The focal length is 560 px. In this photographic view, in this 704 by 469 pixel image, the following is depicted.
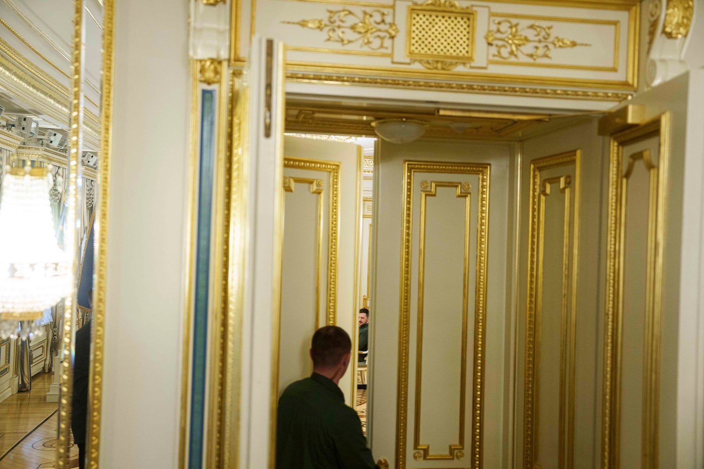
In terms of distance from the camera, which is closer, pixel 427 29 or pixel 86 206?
pixel 427 29

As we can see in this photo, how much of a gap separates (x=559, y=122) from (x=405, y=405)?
1.52m

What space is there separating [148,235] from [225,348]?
458 mm

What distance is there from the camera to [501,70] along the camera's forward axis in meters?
2.00

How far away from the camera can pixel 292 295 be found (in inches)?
105

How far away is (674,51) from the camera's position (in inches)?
75.6

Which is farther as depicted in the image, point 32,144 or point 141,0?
point 32,144

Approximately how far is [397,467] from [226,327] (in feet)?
4.56

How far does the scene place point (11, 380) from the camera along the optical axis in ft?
10.3

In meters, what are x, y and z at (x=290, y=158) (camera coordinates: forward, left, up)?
(2.62, 0.28, 0.35)

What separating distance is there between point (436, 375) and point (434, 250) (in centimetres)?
63

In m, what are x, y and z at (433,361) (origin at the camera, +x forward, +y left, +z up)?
(2.83, -0.41, -0.63)

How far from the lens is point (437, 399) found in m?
2.84

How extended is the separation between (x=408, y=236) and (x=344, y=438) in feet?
3.43

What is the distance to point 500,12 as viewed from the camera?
6.54ft

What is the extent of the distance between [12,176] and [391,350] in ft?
5.99

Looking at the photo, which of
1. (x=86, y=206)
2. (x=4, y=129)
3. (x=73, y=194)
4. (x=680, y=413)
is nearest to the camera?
(x=680, y=413)

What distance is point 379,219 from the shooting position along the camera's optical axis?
277 centimetres

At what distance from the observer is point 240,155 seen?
4.75ft

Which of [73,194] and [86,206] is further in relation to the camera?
[86,206]

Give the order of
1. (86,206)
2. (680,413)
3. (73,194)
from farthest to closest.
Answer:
1. (86,206)
2. (73,194)
3. (680,413)

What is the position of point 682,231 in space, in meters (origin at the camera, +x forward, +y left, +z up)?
(1.50, -0.88, 0.01)

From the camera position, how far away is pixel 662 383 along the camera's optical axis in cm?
157
